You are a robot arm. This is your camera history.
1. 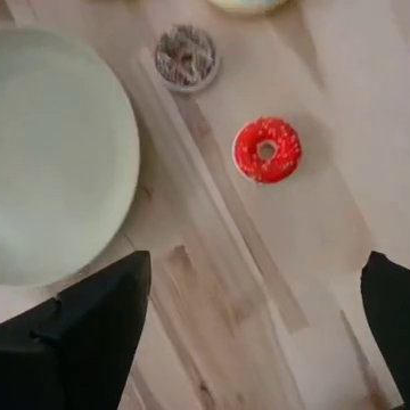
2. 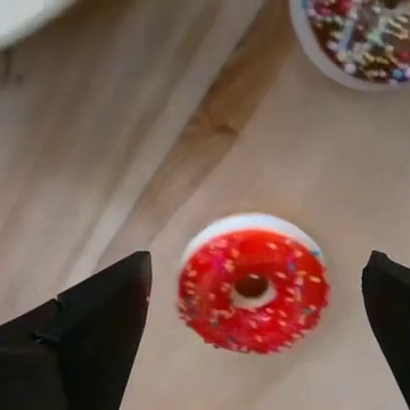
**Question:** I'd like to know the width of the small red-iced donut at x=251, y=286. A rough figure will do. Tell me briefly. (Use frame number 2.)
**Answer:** The real-world width of the small red-iced donut at x=251, y=286 is close to 5cm.

